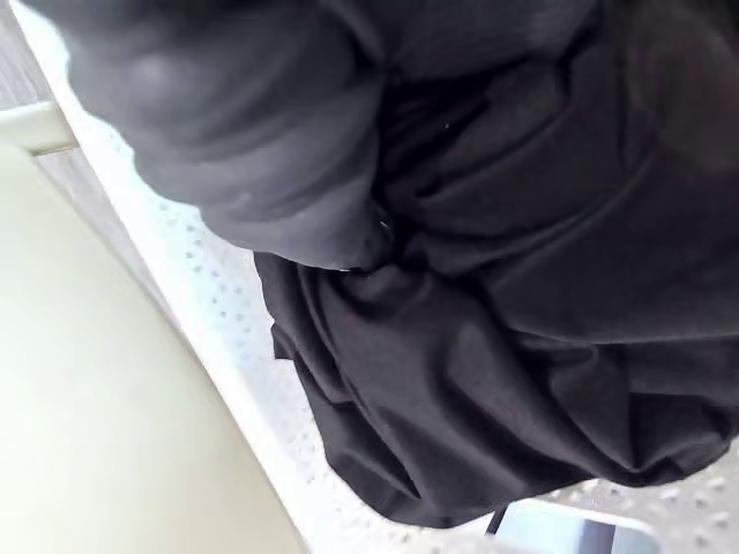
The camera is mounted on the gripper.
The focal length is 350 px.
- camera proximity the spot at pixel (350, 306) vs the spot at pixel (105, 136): the spot at pixel (350, 306)
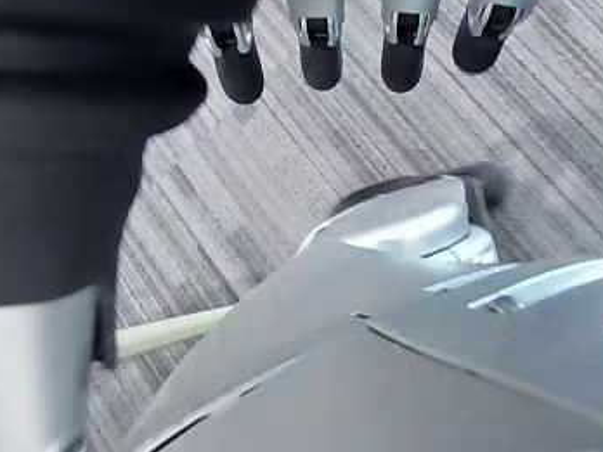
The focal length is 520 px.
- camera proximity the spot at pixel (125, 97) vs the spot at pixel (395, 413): the spot at pixel (125, 97)
